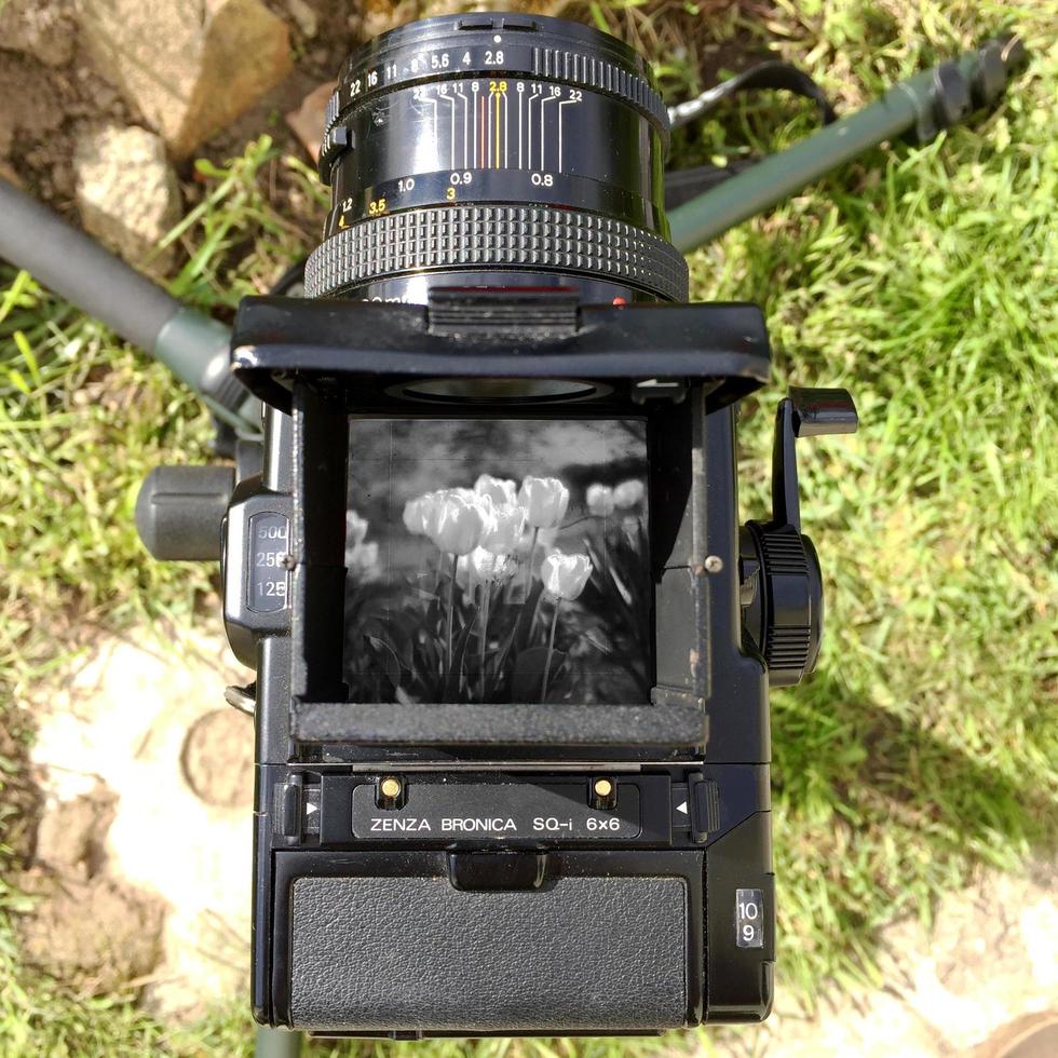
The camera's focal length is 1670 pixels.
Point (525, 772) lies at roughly 29.8 cm from the camera.
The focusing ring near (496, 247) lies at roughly 30.1 cm from the camera.
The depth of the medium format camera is 29.9 cm.
